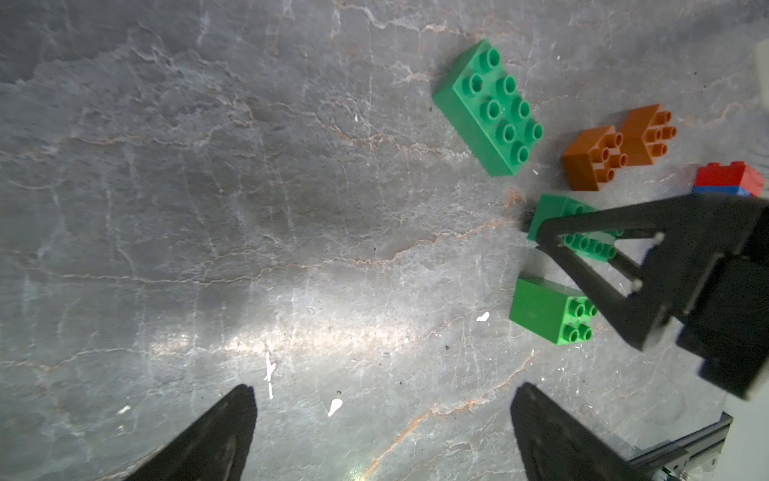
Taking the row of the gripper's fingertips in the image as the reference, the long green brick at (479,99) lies above it.
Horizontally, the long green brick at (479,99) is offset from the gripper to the right.
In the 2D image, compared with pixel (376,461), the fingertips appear higher.
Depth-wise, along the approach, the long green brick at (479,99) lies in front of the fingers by 95 mm.
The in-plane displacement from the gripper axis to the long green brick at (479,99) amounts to 51 mm right and 88 mm up.
